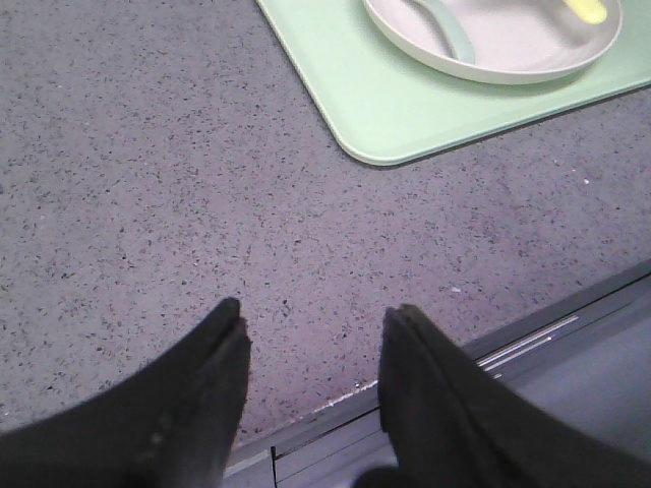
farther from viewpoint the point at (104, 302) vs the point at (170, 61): the point at (170, 61)
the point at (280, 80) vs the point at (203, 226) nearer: the point at (203, 226)
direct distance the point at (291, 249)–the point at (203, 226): 2.3 inches
